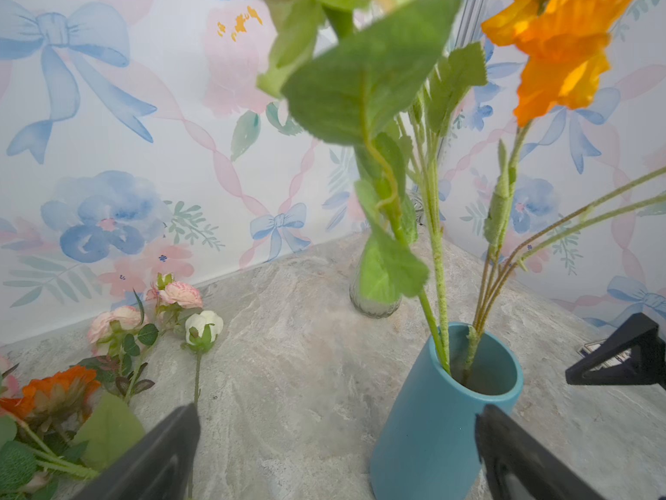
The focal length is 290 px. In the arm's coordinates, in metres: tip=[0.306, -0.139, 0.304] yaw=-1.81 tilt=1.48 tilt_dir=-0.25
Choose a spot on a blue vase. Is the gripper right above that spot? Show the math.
Blue vase: pixel (425, 466)
Spot straight below the gripper: below the picture
Gap right in the picture ≈ 0.096 m
Gap up in the picture ≈ 0.066 m
Picture right, in the arm's axes = (cos(yaw), sin(yaw)) = (cos(-1.81), sin(-1.81)) = (-0.237, -0.972)
Picture up, in the arm's axes = (-sin(yaw), cos(yaw)) = (0.972, -0.237)
Move = gap right × picture right + gap up × picture up = 0.096 × (-0.237, -0.972) + 0.066 × (0.972, -0.237) = (0.041, -0.109) m
Target = tip + move = (0.306, -0.139) + (0.041, -0.109) = (0.347, -0.248) m
Length of the move = √(0.041² + (-0.109)²) = 0.116 m
Lined up (within 0.02 m)? 0.116 ≥ 0.02, so no
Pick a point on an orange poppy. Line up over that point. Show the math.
Orange poppy: pixel (56, 395)
Spot straight below the gripper: below the picture
Gap right in the picture ≈ -0.285 m
Gap up in the picture ≈ 0.145 m
Picture right, in the arm's axes = (cos(yaw), sin(yaw)) = (cos(-1.81), sin(-1.81)) = (-0.237, -0.972)
Picture up, in the arm's axes = (-sin(yaw), cos(yaw)) = (0.972, -0.237)
Move = gap right × picture right + gap up × picture up = -0.285 × (-0.237, -0.972) + 0.145 × (0.972, -0.237) = (0.208, 0.243) m
Target = tip + move = (0.306, -0.139) + (0.208, 0.243) = (0.514, 0.104) m
Length of the move = √(0.208² + 0.243²) = 0.320 m
Lined up before moving (within 0.02 m)? 0.320 ≥ 0.02, so no
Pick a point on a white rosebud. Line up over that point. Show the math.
White rosebud: pixel (206, 318)
Spot straight below the gripper: below the picture
Gap right in the picture ≈ -0.174 m
Gap up in the picture ≈ 0.282 m
Picture right, in the arm's axes = (cos(yaw), sin(yaw)) = (cos(-1.81), sin(-1.81)) = (-0.237, -0.972)
Picture up, in the arm's axes = (-sin(yaw), cos(yaw)) = (0.972, -0.237)
Move = gap right × picture right + gap up × picture up = -0.174 × (-0.237, -0.972) + 0.282 × (0.972, -0.237) = (0.315, 0.102) m
Target = tip + move = (0.306, -0.139) + (0.315, 0.102) = (0.621, -0.037) m
Length of the move = √(0.315² + 0.102²) = 0.331 m
Lined up before moving (within 0.02 m)? 0.331 ≥ 0.02, so no
